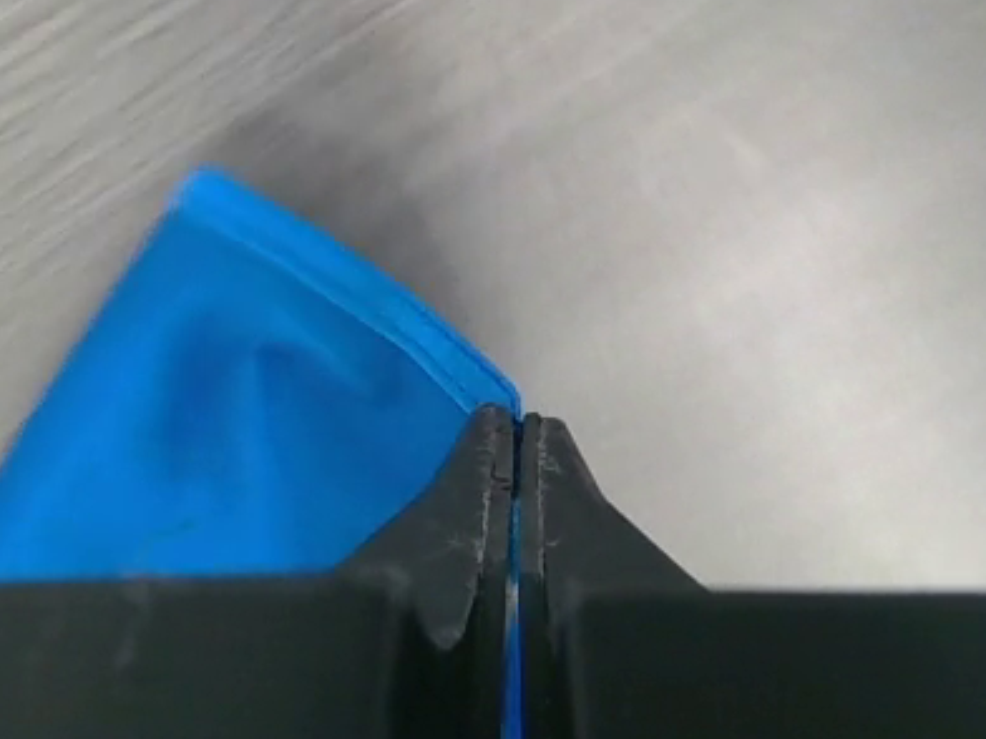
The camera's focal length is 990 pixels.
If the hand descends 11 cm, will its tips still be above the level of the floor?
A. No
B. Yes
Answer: A
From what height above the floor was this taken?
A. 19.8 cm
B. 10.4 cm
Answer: A
